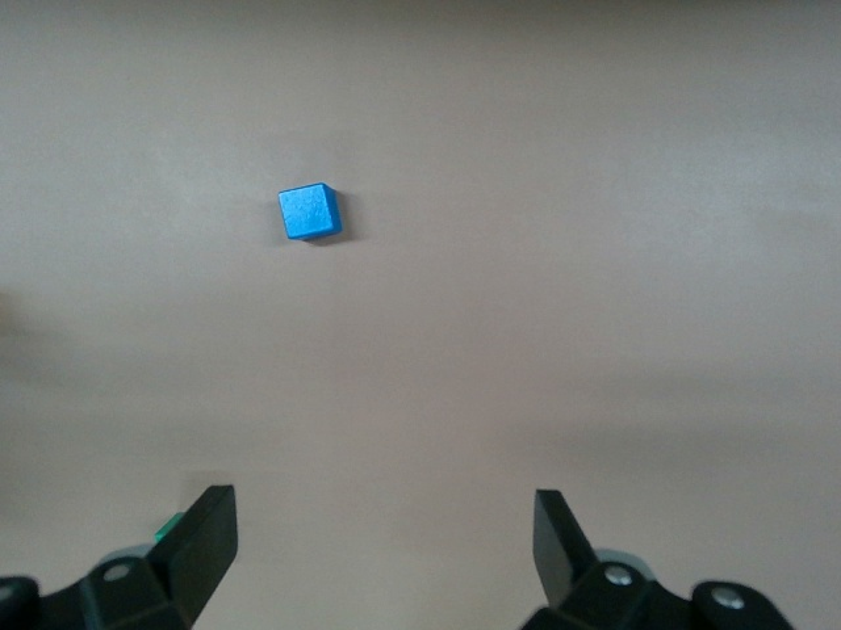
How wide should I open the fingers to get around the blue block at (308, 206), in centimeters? Close to 5.6 cm.
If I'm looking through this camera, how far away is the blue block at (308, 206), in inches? Depth: 20.3 in.
